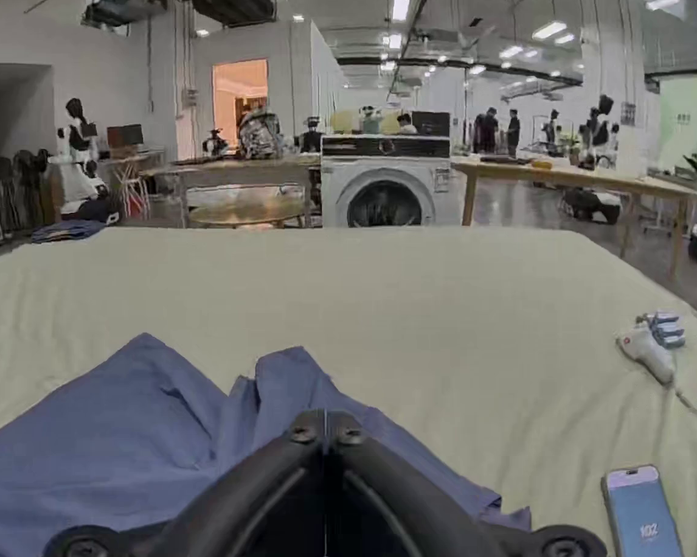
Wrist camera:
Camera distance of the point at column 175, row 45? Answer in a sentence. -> The point at column 175, row 45 sits about 4.7 meters away.
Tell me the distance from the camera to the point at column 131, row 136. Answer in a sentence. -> That's 4.6 meters.
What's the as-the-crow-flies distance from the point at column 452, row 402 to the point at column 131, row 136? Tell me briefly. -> Around 6.1 meters, point to point.
